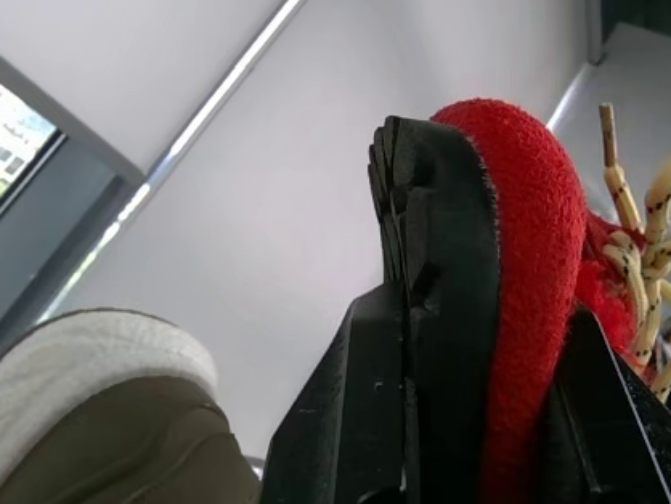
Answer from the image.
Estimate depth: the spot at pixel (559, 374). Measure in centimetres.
6.7 centimetres
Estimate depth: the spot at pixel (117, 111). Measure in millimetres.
1014 millimetres
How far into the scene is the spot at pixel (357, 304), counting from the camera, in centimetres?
8.1 centimetres
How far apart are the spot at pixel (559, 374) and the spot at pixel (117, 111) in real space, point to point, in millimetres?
1039 millimetres
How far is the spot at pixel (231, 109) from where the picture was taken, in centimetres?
119.5 centimetres
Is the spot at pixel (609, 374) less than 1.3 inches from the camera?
no
